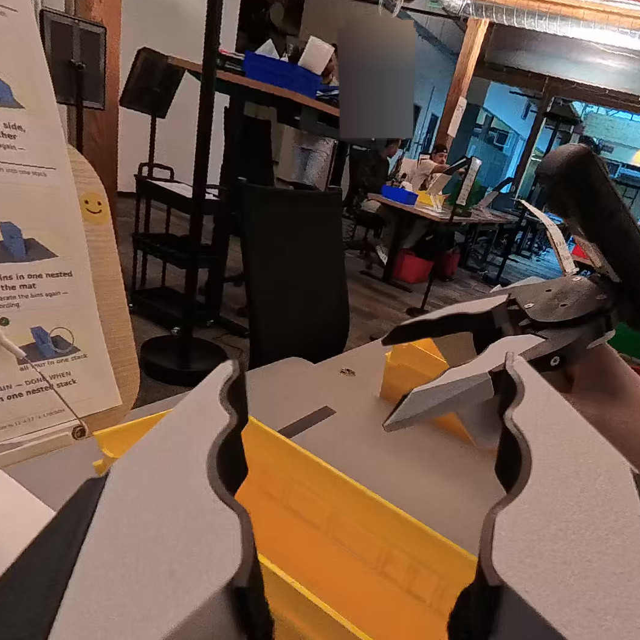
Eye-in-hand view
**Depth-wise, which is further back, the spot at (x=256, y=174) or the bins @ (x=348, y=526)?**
spot at (x=256, y=174)

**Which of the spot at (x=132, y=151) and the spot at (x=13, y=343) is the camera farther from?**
spot at (x=132, y=151)

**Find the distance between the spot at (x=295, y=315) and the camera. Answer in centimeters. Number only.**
120.2

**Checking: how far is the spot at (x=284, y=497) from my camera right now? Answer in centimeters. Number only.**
38.0

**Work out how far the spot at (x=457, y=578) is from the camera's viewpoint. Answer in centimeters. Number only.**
29.5

